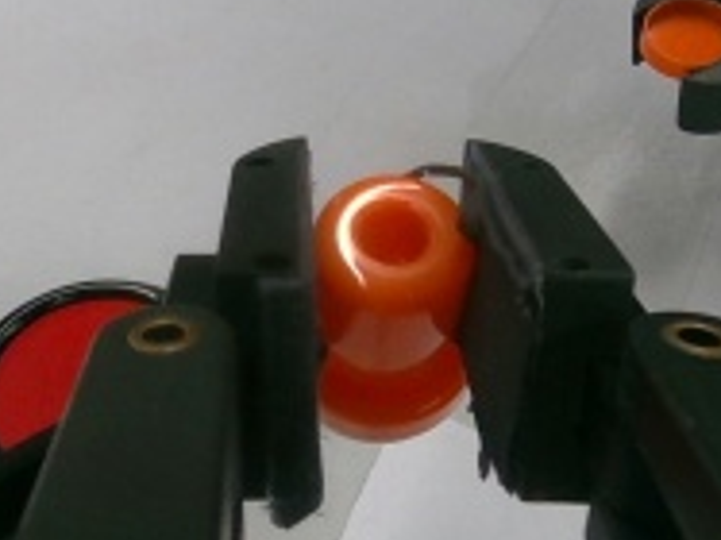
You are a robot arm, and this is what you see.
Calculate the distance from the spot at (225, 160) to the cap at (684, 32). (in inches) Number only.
5.7

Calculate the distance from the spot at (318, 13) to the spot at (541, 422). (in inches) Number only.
11.4

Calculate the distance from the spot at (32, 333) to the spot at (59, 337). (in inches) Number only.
0.3

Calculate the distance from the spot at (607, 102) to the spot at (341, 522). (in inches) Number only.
8.3

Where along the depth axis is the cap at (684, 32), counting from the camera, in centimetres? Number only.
24.6

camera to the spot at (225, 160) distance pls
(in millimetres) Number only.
280

